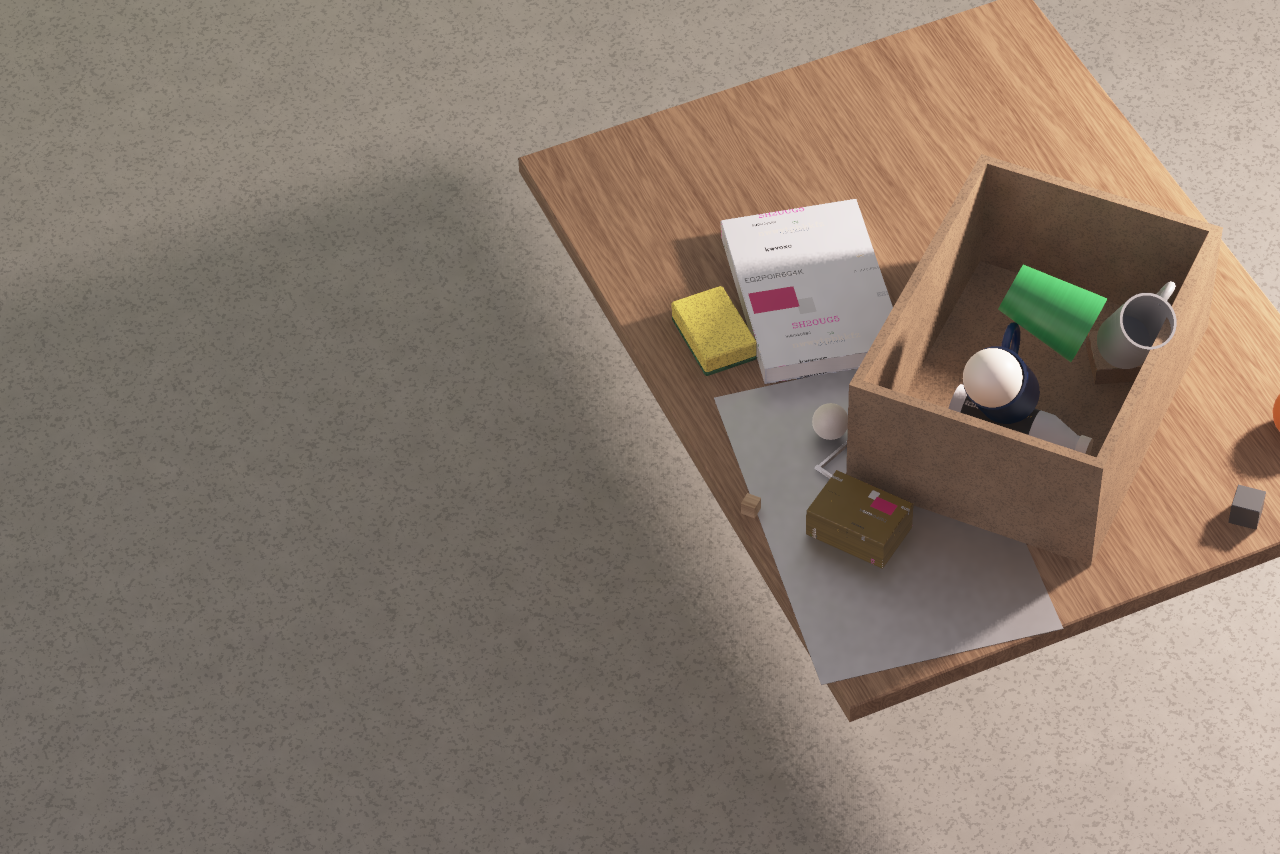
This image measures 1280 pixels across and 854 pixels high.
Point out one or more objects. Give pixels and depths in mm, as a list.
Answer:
- sponge [714, 331]: 3914 mm

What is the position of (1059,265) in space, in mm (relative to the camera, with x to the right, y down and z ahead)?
(505, -194, 3957)

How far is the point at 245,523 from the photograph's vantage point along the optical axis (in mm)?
4568

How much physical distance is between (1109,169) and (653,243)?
58.3 cm

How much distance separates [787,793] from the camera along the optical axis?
167.26 inches

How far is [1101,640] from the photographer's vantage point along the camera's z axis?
439.5 cm

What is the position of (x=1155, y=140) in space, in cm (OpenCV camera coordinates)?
(78.6, -43.7, 501.1)

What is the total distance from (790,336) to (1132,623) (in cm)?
79.0

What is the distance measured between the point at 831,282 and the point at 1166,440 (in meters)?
0.449

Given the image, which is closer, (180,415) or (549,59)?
(180,415)

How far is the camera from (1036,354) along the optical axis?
3.912 meters

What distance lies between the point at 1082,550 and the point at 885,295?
0.441 m

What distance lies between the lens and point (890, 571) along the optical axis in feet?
12.165

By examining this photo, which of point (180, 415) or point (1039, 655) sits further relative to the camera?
point (180, 415)

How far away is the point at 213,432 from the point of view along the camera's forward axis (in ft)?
15.352

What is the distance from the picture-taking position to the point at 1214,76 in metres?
5.100

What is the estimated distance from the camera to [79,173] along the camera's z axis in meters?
5.030

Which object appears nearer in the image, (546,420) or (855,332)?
(855,332)
